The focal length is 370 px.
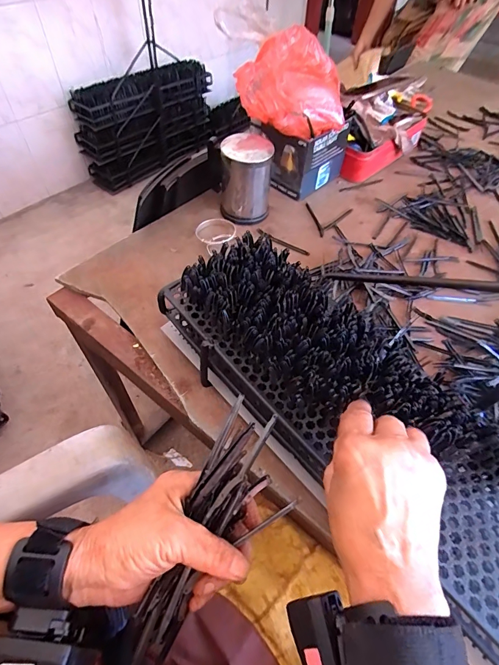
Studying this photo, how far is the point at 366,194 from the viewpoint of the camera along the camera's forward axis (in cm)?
69.9

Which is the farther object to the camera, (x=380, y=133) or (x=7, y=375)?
(x=7, y=375)

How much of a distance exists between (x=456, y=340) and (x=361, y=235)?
0.786 feet

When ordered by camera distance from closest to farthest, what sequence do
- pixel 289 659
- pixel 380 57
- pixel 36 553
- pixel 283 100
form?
pixel 36 553 < pixel 289 659 < pixel 283 100 < pixel 380 57

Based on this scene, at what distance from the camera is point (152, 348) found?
1.520ft

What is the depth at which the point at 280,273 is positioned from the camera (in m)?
0.39

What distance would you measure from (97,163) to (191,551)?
5.194 feet

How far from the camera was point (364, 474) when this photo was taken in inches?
8.01

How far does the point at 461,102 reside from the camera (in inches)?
36.47

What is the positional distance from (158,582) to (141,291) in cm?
36.4

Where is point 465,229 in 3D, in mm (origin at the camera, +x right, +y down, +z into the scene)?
(374, -178, 639)

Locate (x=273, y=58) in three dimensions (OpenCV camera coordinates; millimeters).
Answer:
(36, -403, 544)

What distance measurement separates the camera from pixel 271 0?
155.2cm

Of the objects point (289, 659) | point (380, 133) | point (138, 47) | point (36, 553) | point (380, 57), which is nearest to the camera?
point (36, 553)

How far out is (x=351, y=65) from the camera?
1.63m

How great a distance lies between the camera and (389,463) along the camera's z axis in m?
0.20

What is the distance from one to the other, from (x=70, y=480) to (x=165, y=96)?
5.216ft

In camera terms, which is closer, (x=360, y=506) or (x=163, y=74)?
(x=360, y=506)

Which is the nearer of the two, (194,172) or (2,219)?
(194,172)

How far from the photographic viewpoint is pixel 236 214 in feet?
2.04

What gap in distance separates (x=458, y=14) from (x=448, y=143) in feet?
2.90

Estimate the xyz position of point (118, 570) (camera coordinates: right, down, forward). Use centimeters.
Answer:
(-7.9, 14.2, 22.1)

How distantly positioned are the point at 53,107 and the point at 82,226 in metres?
0.41
